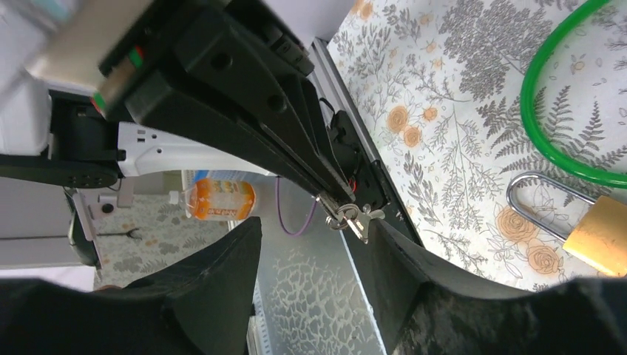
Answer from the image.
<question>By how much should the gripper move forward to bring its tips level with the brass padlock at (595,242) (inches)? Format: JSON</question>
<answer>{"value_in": 1.9}</answer>
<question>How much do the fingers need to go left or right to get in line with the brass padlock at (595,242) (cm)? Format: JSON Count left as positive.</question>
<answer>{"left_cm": -23.2}</answer>
